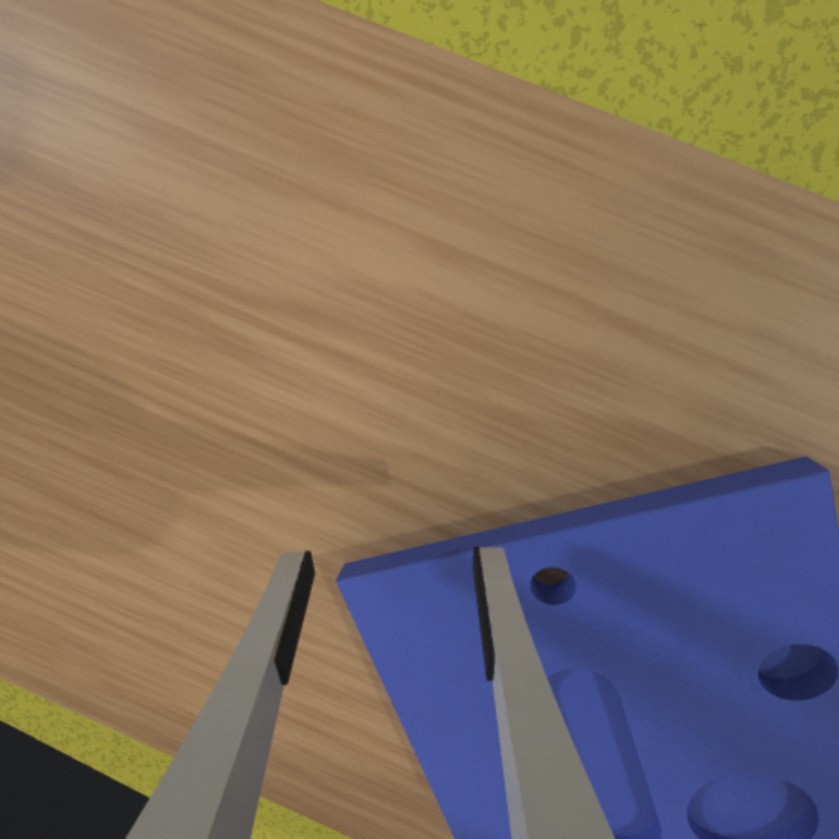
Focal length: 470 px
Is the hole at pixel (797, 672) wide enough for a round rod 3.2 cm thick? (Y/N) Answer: N
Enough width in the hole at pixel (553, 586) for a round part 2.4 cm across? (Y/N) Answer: N
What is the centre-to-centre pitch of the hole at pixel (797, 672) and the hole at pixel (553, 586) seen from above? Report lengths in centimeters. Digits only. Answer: 7.4
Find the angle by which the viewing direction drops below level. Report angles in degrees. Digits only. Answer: 70
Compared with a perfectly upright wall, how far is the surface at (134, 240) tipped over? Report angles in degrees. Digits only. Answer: 90
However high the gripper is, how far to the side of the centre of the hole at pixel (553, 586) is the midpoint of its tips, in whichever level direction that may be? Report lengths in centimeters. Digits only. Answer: 4.8
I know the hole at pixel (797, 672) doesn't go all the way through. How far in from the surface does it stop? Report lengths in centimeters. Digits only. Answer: 0.8
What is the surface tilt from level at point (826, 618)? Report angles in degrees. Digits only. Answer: 0
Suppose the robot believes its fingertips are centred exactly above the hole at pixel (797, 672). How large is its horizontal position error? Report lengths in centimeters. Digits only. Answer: 12.2
